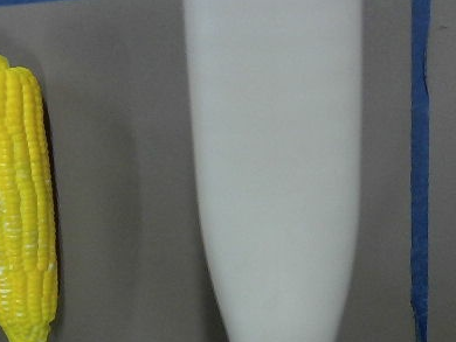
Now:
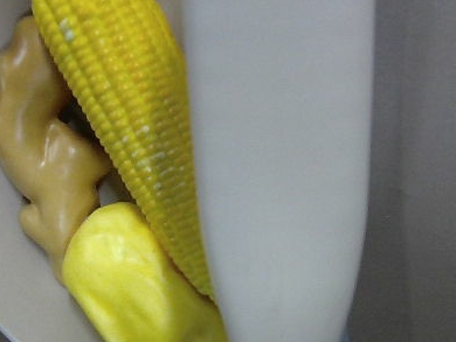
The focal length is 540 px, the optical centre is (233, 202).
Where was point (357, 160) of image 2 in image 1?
moved
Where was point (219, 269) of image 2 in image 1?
moved
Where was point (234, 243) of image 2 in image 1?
moved
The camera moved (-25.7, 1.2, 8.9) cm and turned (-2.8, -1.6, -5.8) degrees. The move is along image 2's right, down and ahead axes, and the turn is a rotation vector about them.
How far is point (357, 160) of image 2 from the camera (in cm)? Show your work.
In image 1: it moved, so can't triangulate
Depth by eye ≈ 11.4 cm
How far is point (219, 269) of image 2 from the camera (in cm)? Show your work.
In image 1: it moved, so can't triangulate
Depth by eye ≈ 12.2 cm
